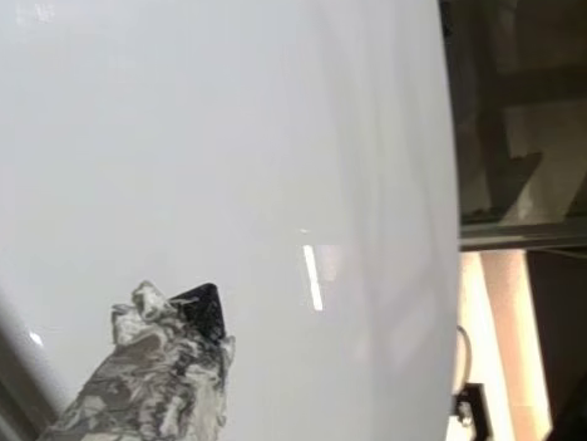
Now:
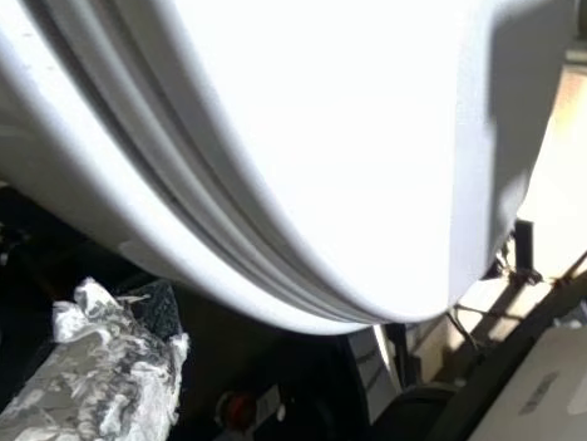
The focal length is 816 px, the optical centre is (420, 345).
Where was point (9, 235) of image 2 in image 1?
out of view
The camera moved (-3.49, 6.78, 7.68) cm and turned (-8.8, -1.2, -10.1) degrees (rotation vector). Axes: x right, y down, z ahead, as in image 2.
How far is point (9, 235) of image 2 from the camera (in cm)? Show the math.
Match in image 1: out of view, so can't triangulate
Depth by eye ≈ 45.4 cm
